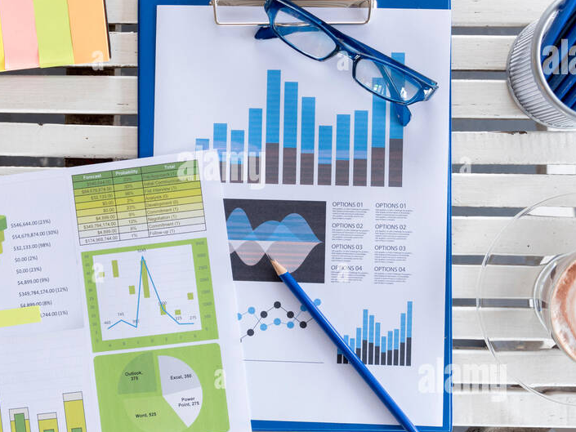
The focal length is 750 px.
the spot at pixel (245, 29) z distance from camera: 537 mm
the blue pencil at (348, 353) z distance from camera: 525 mm
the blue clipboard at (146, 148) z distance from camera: 540 mm
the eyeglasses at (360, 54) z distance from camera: 519 mm
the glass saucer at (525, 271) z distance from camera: 527 mm
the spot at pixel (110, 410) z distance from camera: 538 mm
